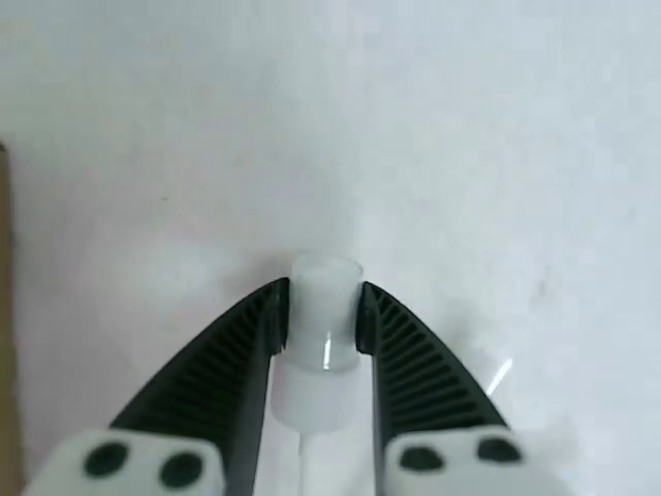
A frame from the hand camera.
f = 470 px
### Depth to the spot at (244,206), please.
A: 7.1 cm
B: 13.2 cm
B

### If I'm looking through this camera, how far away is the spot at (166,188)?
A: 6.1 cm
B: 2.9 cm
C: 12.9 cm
C

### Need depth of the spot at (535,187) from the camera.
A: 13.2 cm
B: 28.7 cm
A

